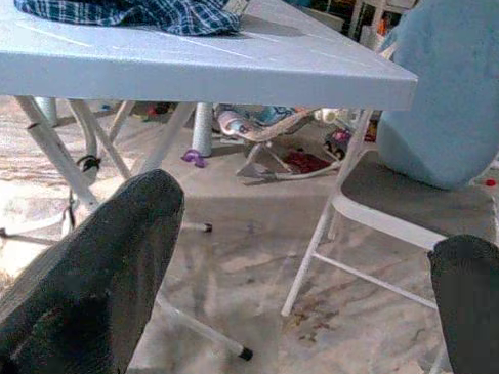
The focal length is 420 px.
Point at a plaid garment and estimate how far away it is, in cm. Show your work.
Position in the image: (186, 7)
Edge pixels: (16, 7), (243, 7)
Apparent span = 243 - 16 = 227 px
Physical span ~ 27.2 cm
Distance = focal length * physical span / apparent span = 420 * 27.2 / 227 = 50.3 cm
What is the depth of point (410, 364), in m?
1.049
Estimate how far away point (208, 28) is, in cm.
51.5
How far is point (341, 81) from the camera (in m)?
0.487
